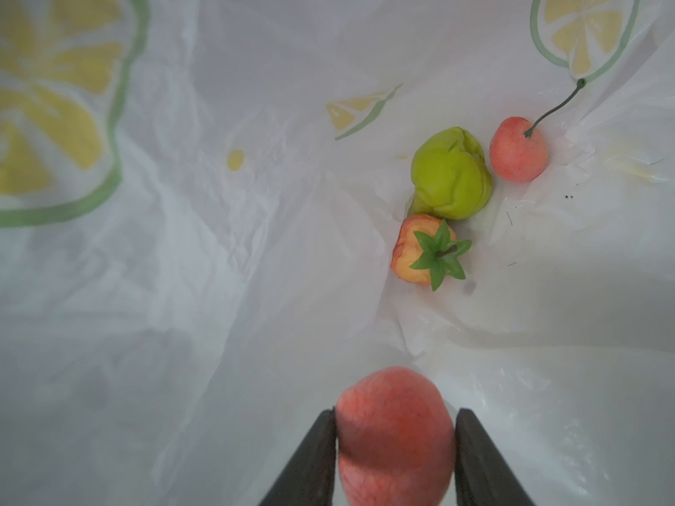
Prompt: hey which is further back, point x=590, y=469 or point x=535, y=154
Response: point x=535, y=154

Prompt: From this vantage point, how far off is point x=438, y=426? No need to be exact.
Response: 3 inches

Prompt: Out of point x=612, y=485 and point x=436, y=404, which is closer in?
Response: point x=436, y=404

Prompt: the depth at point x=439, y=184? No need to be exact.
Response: 8 inches

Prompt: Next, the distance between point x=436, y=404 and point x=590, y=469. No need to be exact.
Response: 5 inches

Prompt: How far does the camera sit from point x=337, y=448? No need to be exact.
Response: 3 inches

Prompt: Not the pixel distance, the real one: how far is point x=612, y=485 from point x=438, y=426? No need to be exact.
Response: 5 inches

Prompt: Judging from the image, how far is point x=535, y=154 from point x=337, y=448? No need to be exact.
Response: 8 inches

